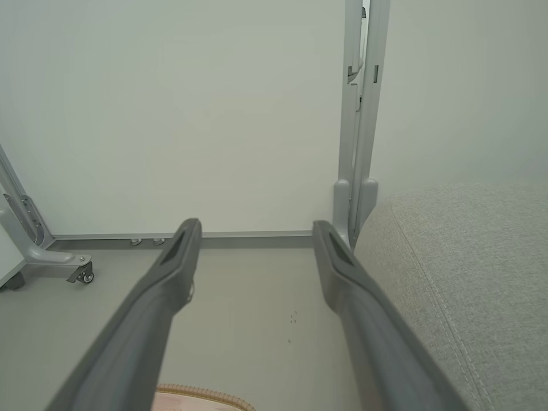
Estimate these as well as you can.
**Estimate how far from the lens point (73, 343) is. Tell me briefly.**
Point (73, 343) sits about 0.62 m away.

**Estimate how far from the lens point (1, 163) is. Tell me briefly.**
Point (1, 163) sits about 0.73 m away.

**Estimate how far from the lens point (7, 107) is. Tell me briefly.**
Point (7, 107) sits about 0.67 m away.

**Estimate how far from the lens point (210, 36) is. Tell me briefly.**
Point (210, 36) sits about 0.59 m away.

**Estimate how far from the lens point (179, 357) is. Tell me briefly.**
Point (179, 357) sits about 0.59 m away.

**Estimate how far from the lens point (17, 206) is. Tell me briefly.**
Point (17, 206) sits about 0.76 m away.

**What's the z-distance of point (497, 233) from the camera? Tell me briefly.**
0.33 m or so.

